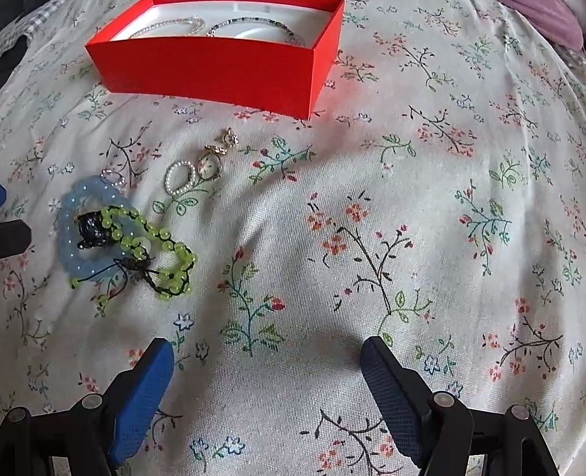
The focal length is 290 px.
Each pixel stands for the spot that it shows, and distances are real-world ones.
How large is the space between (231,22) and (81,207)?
0.17 metres

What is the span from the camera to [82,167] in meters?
0.16

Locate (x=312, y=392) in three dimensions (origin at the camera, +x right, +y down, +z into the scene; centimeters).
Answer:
(0.9, 6.4, 11.1)

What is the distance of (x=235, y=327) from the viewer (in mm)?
125

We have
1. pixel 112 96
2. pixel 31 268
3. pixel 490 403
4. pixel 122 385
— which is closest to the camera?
pixel 122 385

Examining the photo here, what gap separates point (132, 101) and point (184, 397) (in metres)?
0.21

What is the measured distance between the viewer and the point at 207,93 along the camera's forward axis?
0.18 metres

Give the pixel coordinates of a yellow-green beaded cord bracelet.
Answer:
[153, 239]

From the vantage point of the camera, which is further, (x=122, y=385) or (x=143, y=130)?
(x=143, y=130)

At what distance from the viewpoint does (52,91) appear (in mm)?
201

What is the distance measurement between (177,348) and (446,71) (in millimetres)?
293

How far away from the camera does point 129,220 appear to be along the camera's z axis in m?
0.14

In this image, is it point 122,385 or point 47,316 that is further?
point 47,316

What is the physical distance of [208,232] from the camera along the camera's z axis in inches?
5.76

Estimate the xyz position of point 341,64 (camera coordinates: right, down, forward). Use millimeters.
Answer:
(42, -142, 208)

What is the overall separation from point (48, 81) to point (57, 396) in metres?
0.34

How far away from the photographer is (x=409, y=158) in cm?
16.0

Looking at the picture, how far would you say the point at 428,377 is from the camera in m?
0.11
